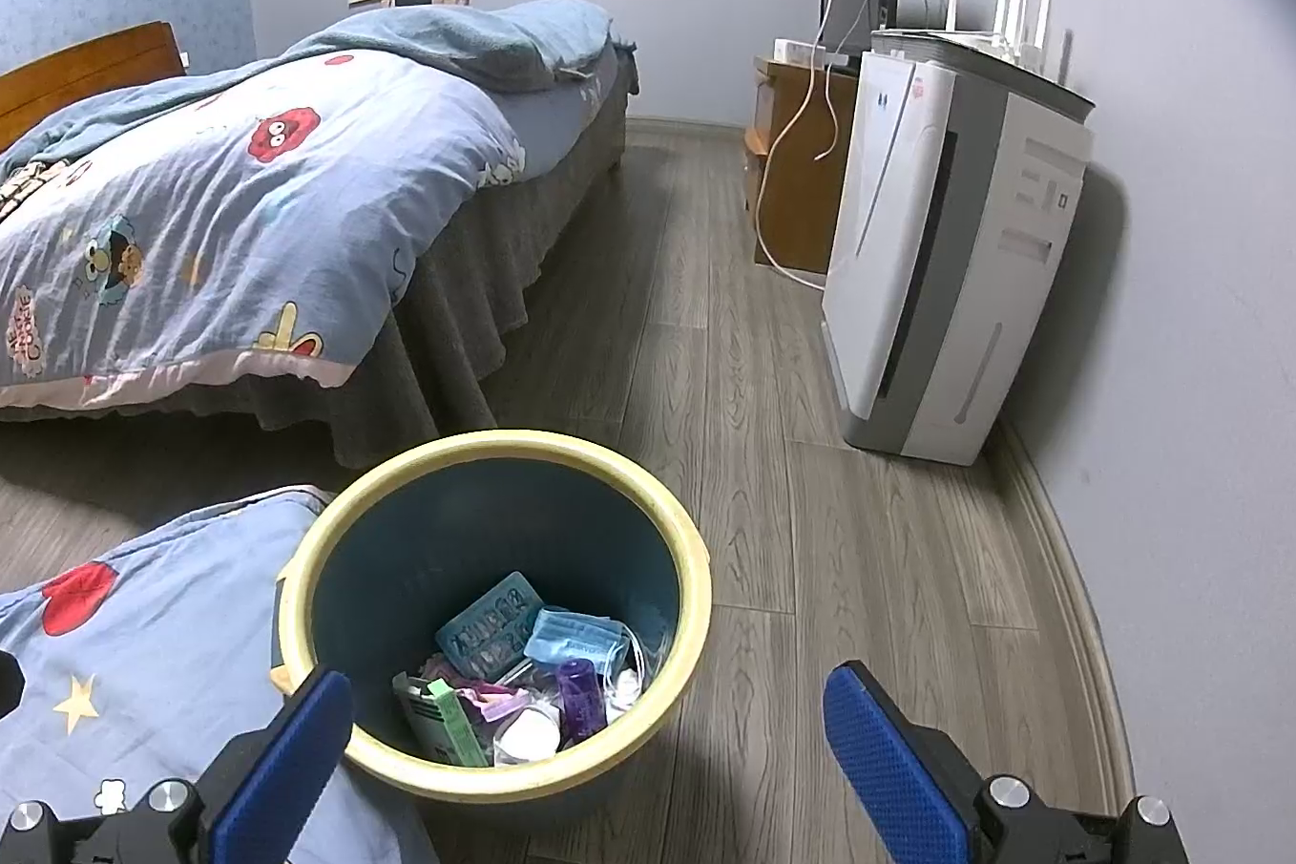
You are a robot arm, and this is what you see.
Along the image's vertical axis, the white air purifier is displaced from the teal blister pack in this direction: up.
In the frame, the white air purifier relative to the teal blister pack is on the right.
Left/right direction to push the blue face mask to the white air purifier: right.
